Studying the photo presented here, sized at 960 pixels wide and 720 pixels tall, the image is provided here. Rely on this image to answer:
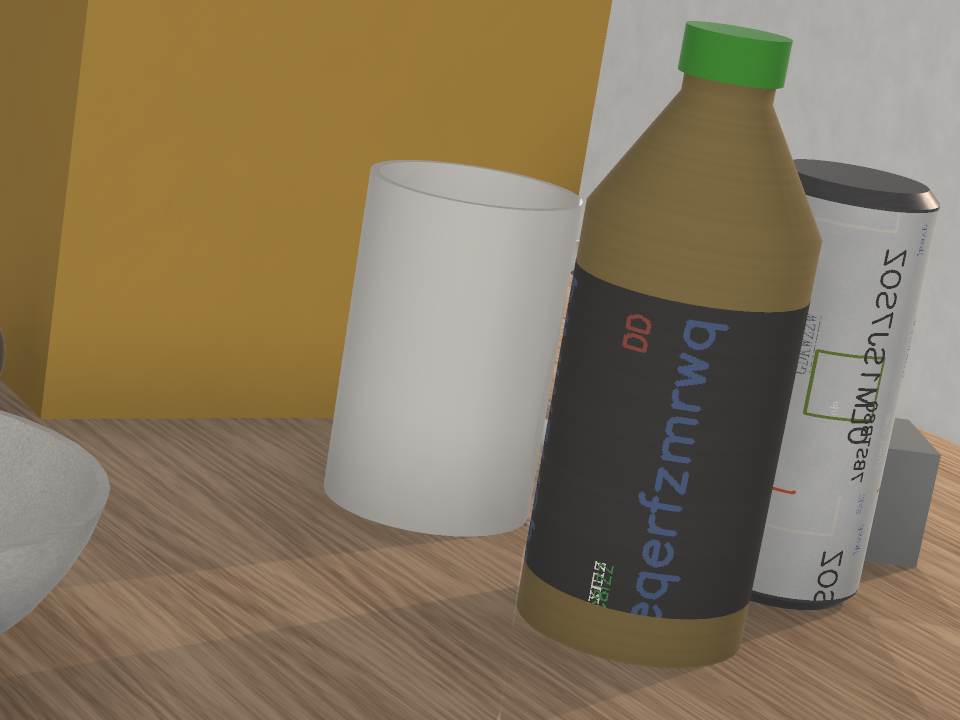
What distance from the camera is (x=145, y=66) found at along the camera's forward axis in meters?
0.75

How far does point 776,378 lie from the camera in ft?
2.06

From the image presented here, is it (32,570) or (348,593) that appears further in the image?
(348,593)

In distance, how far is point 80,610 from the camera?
612 mm

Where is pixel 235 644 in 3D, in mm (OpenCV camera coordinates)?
(-66, 76, 606)

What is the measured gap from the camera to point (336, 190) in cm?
79.6

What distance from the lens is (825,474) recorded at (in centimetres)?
68.8

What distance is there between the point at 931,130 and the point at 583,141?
378.2 cm

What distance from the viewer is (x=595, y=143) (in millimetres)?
5559

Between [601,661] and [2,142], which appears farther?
[2,142]

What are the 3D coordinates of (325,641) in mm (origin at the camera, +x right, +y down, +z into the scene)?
(-42, 77, 618)

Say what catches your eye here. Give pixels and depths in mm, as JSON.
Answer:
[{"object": "mug", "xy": [450, 346], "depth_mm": 701}]

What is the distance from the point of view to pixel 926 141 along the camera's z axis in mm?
4516

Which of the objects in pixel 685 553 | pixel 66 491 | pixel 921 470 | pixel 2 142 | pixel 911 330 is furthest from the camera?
pixel 2 142

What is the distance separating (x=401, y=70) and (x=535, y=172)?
0.231ft

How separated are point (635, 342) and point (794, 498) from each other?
101mm

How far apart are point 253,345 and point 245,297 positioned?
18mm

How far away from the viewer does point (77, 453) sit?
23.29 inches
